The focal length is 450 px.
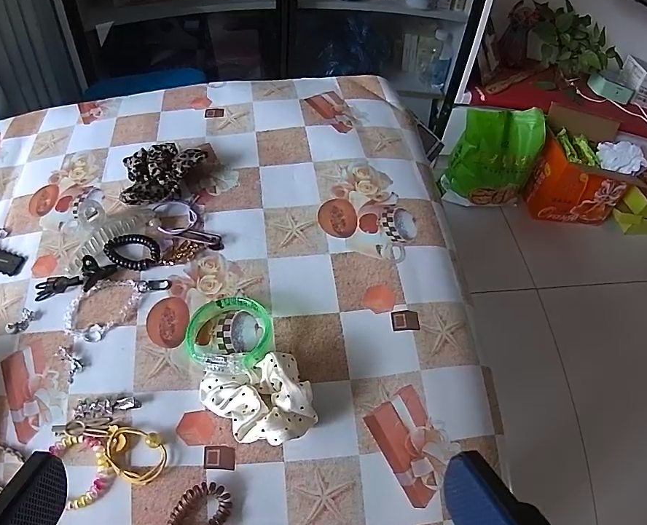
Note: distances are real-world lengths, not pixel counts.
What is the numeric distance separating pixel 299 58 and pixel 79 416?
3.048ft

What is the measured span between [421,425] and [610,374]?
1.038 meters

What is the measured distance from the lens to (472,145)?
3.770 feet

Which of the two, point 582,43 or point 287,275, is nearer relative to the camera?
point 287,275

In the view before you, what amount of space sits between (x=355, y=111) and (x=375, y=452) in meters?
0.437

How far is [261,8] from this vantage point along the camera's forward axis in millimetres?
875

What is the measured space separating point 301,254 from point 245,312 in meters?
0.085

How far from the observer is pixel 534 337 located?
1108 millimetres

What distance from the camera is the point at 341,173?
517 mm

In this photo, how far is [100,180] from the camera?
49.3 centimetres

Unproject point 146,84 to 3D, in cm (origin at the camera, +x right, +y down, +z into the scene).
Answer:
(-37.1, -40.8, 88.5)

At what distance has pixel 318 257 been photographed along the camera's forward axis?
0.452 meters

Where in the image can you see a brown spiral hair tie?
(202,513)

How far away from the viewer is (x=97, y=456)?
1.034 ft

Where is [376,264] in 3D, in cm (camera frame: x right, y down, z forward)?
(5.3, 0.2, 44.8)

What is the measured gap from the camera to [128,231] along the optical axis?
43.8 centimetres

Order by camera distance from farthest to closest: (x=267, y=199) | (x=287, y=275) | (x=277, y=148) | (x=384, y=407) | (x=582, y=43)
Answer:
(x=582, y=43) → (x=277, y=148) → (x=267, y=199) → (x=287, y=275) → (x=384, y=407)

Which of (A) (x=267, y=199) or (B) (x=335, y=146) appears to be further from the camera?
(B) (x=335, y=146)
